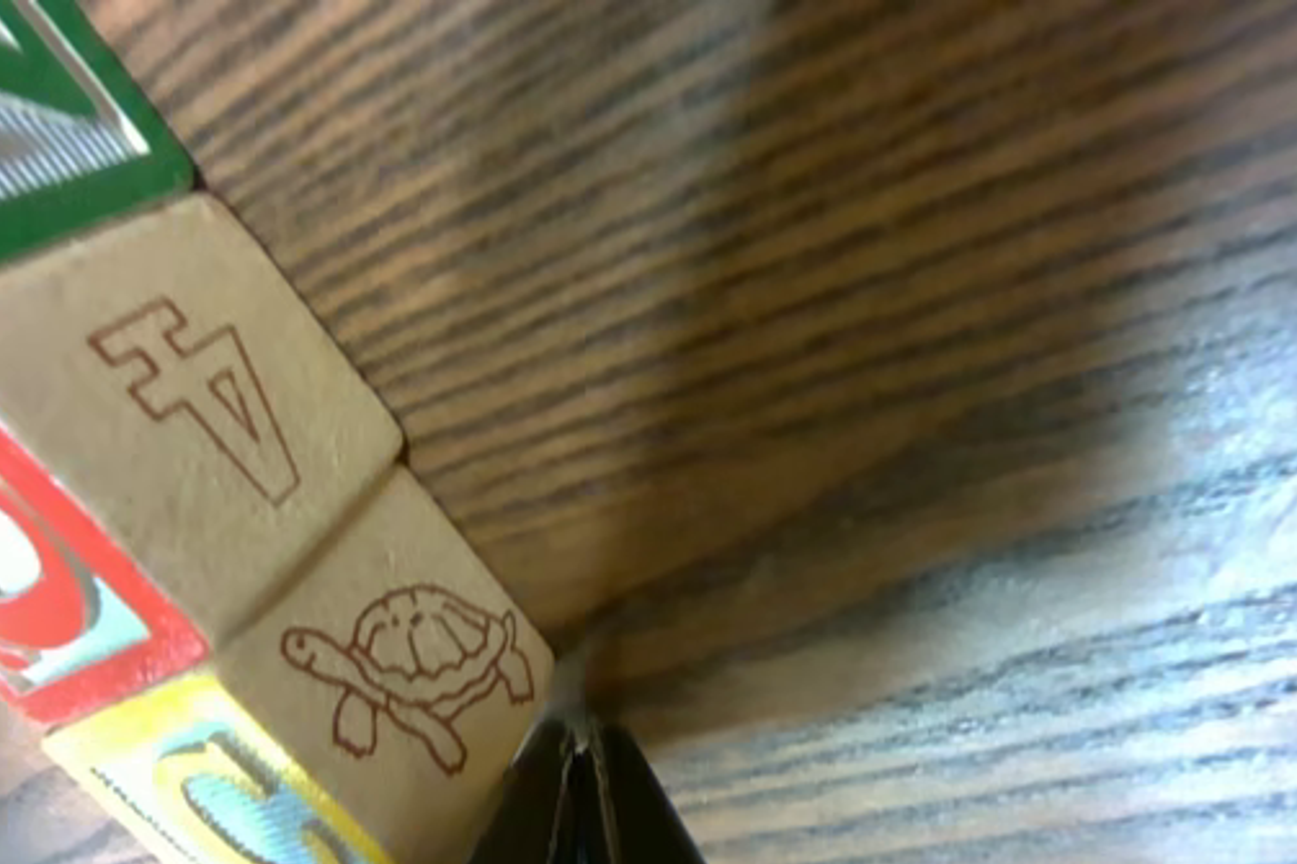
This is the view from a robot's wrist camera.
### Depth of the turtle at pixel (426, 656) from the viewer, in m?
0.079 meters.

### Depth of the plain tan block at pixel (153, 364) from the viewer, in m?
0.065 meters.

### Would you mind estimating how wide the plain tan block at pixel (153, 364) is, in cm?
3.0 centimeters.

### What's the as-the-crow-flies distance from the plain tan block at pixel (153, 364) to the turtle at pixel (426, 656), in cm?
3.5 centimeters.

